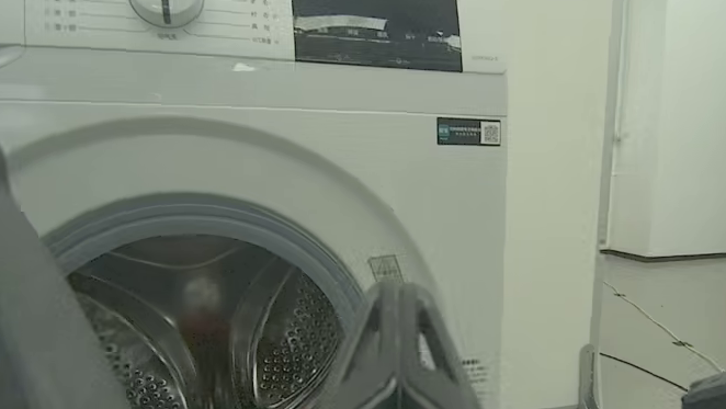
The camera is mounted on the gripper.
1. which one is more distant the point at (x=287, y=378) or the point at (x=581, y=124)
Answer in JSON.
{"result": "point at (x=581, y=124)"}
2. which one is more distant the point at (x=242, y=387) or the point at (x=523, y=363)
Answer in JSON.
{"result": "point at (x=523, y=363)"}
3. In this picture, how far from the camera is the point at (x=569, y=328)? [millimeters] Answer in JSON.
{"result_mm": 1186}
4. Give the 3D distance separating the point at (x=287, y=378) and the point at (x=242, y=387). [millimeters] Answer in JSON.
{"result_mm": 45}
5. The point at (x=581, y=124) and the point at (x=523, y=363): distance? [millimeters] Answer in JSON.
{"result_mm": 545}
